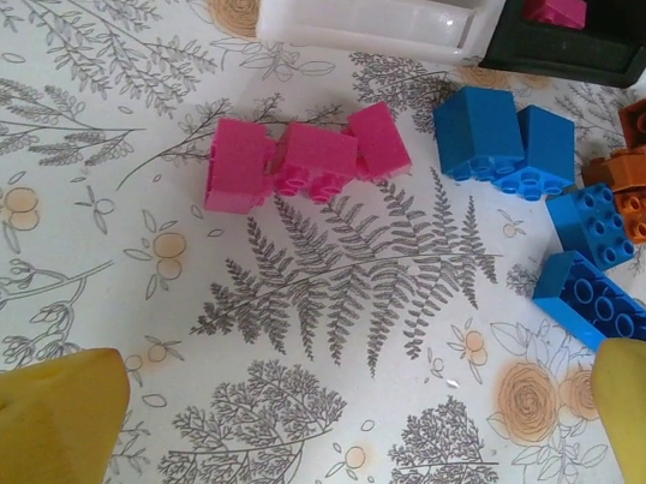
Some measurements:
Input: If the two objects switched spots, which would shift right in the camera's view, the pink lego at (x=384, y=159) or the blue lego at (x=574, y=292)?
a: the blue lego b: the pink lego
Output: b: the pink lego
Input: False or true: from the camera, it is false that the pink lego at (x=384, y=159) is left of the blue lego at (x=574, y=292)?
a: false b: true
Output: a: false
